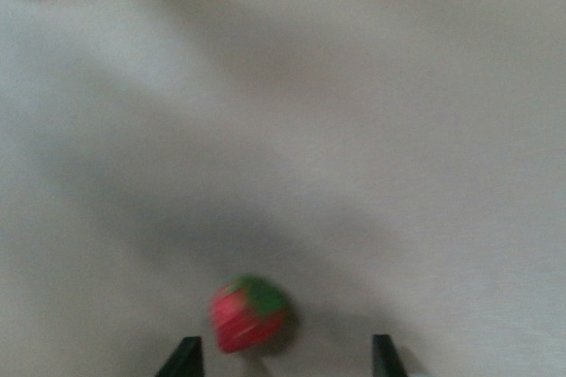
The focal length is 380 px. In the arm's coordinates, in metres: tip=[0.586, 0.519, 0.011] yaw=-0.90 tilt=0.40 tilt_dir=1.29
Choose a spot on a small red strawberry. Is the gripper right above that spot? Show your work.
Small red strawberry: at (248, 307)
Where the gripper would land: (295, 347)
Error right in the image: about -0.019 m
Error up in the image: about 0.019 m
Image right, in the arm's axes = (cos(yaw), sin(yaw)) = (cos(-0.90), sin(-0.90)) = (0.622, -0.783)
Image up, in the arm's axes = (-sin(yaw), cos(yaw)) = (0.783, 0.622)
Move = error right * image right + error up * image up = -0.019 * (0.622, -0.783) + 0.019 * (0.783, 0.622) = (0.003, 0.027) m
Target = tip + move = (0.586, 0.519) + (0.003, 0.027) = (0.589, 0.546) m
Distance to move = sqrt(0.003^2 + 0.027^2) = 0.027 m
Lined up (within 0.02 m)? 0.027 >= 0.02, so no
